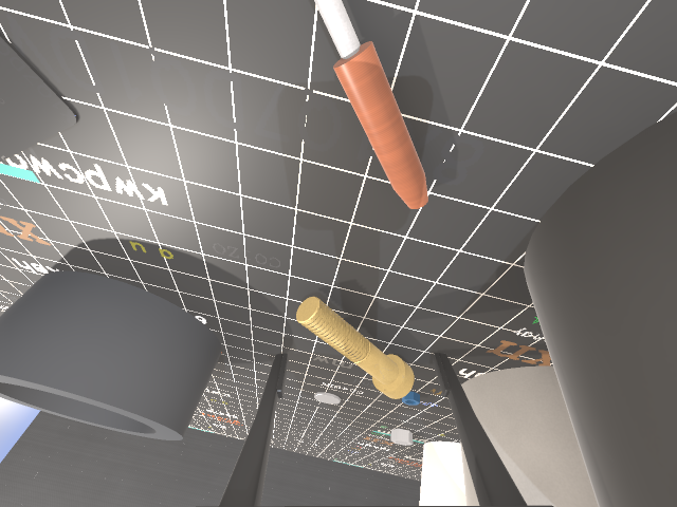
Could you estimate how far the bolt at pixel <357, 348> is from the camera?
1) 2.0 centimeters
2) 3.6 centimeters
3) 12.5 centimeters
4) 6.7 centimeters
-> 3)
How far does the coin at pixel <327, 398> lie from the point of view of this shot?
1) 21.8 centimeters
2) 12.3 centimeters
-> 1)
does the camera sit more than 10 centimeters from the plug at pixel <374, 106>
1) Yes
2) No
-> 2)
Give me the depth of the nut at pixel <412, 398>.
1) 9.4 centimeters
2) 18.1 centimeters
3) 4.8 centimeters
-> 2)
